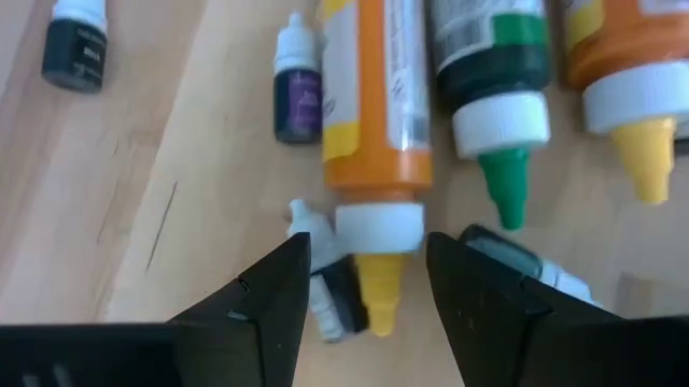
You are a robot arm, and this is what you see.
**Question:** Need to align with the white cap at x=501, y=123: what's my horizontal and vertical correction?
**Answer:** Right: 3.7 cm and up: 3.9 cm

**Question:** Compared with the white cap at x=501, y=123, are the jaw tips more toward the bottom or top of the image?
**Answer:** Bottom

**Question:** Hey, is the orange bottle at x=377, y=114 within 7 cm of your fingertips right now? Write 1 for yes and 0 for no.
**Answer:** 1

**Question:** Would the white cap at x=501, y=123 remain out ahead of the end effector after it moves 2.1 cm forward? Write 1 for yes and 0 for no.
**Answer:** 0

